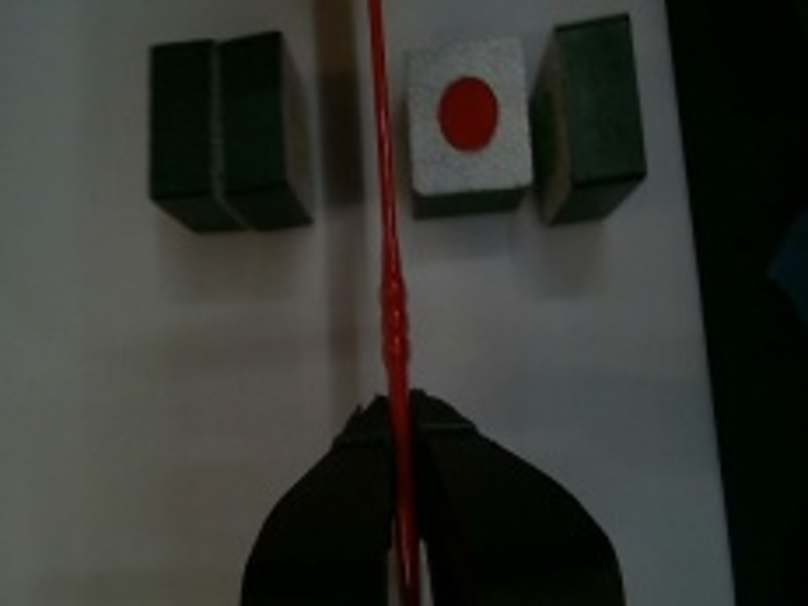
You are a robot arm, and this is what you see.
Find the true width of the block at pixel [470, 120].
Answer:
The real-world width of the block at pixel [470, 120] is close to 35 mm.
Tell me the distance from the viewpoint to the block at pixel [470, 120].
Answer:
From the viewpoint of this photo, the block at pixel [470, 120] is 164 mm away.
